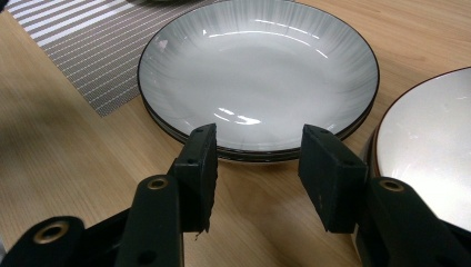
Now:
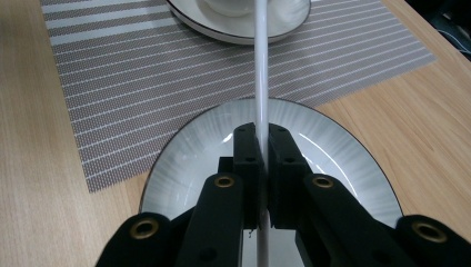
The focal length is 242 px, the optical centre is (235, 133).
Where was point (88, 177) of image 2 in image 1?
[97, 109]
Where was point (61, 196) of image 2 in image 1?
[80, 126]
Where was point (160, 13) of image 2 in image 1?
[118, 4]
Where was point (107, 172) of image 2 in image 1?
[111, 102]
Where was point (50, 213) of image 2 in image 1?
[74, 138]
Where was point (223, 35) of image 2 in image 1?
out of view
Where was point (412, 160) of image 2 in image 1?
[364, 22]
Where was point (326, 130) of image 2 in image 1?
[274, 10]
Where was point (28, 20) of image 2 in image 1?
[16, 38]
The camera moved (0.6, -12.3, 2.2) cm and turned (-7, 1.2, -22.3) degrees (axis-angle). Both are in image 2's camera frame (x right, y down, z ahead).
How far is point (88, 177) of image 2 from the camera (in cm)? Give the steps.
Same point in image 1: (97, 109)
Lens distortion: small
With the camera's turn undone = (97, 109) rotated by (7, -1.2, 22.3) degrees = (112, 24)
Parallax in y = 24 - 177 = -153 px
Pixels from centre = 24 - 133 = -109 px
Depth = (focal length * move down - pixels from centre * move ahead) / parallax = (242 * (-12.3) - (-109) * 2.2) / (-153) = (-2976.6 - (-239.8)) / (-153) = -2736.8 / (-153) = 17.9 cm
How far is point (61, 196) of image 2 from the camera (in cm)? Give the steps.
Same point in image 1: (80, 126)
Lens distortion: small
With the camera's turn undone = (80, 126) rotated by (7, -1.2, 22.3) degrees = (89, 35)
Parallax in y = 35 - 196 = -161 px
Pixels from centre = 35 - 133 = -98 px
Depth = (focal length * move down - pixels from centre * move ahead) / parallax = (242 * (-12.3) - (-98) * 2.2) / (-161) = (-2976.6 - (-215.6)) / (-161) = -2761 / (-161) = 17.1 cm
